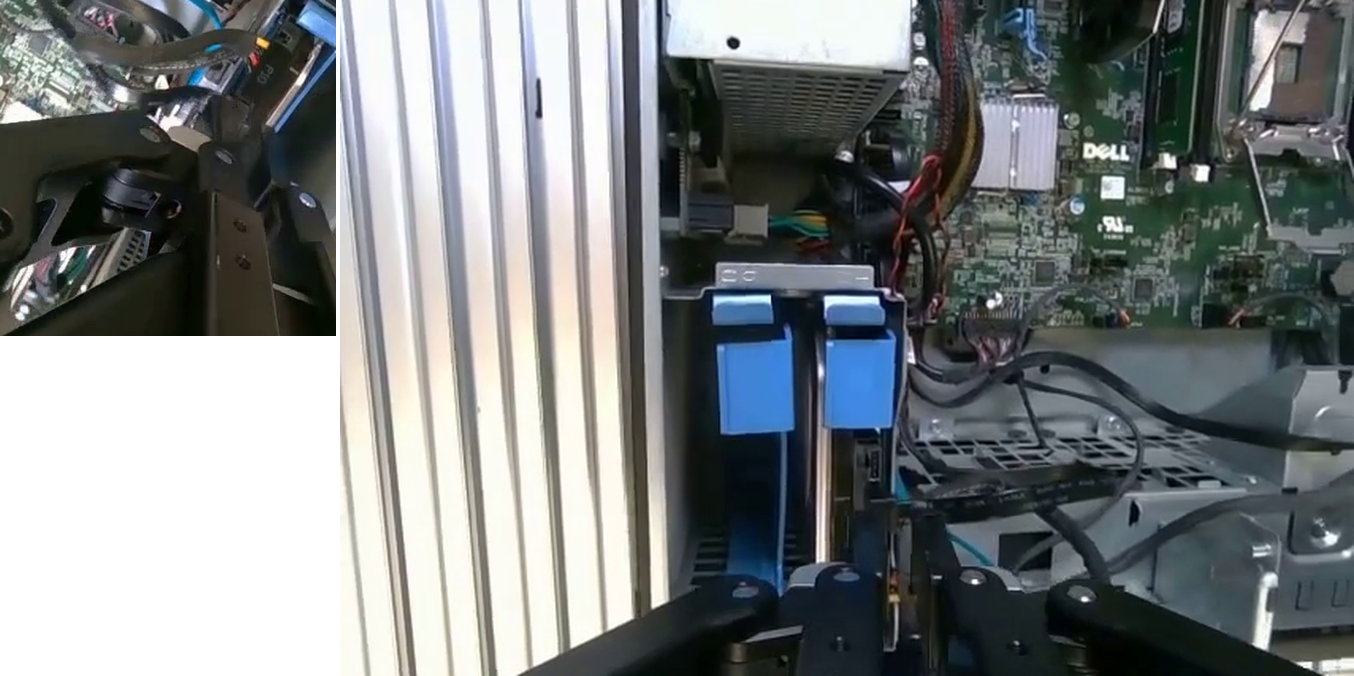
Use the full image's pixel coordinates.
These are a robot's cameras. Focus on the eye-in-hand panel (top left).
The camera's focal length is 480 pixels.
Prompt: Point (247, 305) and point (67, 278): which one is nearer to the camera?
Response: Point (247, 305)

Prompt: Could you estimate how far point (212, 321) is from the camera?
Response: 2.7 inches

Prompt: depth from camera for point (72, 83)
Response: 12.8 inches

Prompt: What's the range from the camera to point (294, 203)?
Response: 4.6 inches

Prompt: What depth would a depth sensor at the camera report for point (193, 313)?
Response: 3.0 inches

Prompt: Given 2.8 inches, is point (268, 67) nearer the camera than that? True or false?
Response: False

